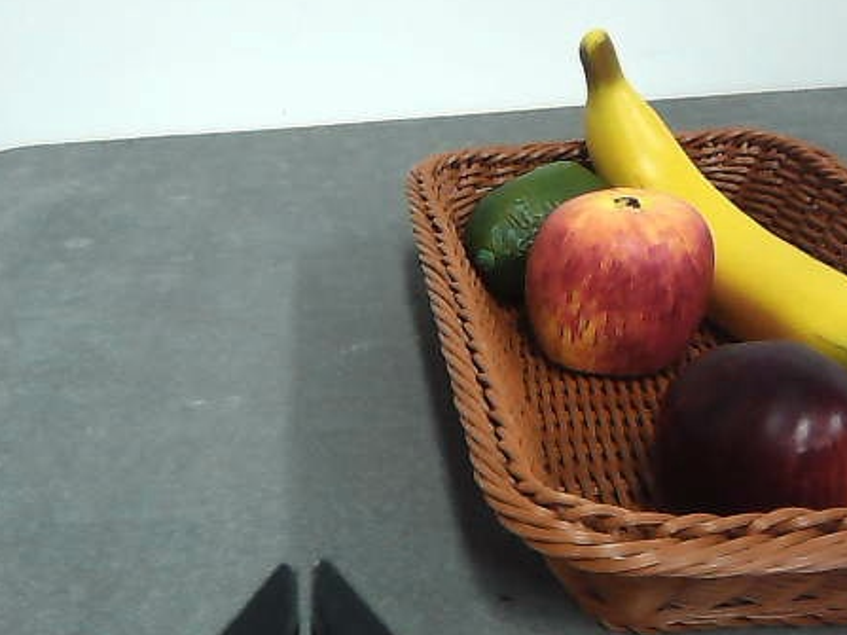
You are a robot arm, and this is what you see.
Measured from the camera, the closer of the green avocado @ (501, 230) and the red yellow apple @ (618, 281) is the red yellow apple.
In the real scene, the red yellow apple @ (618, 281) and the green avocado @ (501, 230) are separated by 3.2 inches, point to point.
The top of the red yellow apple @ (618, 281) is 3.1 inches above the work surface.
